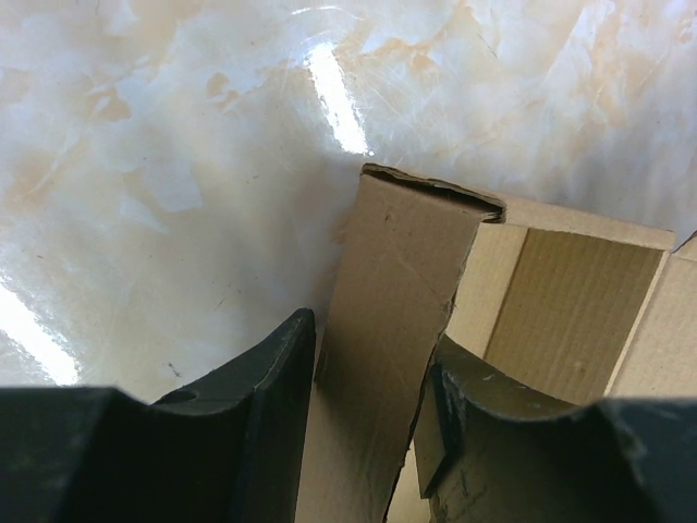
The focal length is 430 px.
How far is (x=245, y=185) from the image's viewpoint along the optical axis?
5.09 inches

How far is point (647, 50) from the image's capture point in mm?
171

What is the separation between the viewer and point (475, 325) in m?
0.181

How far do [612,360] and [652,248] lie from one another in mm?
42

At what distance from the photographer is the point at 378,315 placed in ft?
0.366

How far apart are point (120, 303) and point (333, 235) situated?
0.227 feet

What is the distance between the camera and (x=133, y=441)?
3.9 cm

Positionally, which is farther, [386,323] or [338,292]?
[338,292]

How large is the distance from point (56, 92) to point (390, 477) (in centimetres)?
12.7

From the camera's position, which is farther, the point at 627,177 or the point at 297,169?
the point at 627,177

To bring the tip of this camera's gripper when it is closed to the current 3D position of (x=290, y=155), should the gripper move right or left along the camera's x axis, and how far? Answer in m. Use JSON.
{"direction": "left", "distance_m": 0.021}

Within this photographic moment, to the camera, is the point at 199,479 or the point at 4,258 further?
the point at 4,258

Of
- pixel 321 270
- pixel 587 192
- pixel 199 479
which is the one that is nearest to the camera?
pixel 199 479

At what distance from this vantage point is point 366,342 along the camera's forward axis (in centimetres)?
11.6

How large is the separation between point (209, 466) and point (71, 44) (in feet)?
0.347

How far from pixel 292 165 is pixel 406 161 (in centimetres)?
4.0

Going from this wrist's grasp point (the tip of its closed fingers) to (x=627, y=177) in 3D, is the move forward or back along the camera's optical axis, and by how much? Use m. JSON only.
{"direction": "forward", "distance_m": 0.041}

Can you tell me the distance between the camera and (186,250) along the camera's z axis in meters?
0.129

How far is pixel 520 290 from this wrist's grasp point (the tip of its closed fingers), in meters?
0.075

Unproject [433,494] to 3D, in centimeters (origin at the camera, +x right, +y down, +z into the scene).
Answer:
(1.7, 5.1, 9.2)

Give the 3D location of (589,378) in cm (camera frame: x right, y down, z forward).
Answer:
(9.0, 4.4, 16.1)

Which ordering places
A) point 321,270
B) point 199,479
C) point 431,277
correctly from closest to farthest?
point 199,479
point 431,277
point 321,270

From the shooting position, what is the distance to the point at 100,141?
112 mm

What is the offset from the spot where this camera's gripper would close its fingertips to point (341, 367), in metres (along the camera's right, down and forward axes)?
(-0.005, 0.012, -0.023)

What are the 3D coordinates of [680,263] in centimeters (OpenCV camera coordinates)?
(11.6, 0.0, 15.0)

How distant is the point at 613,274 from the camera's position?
0.155 metres

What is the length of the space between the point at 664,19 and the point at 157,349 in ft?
0.748
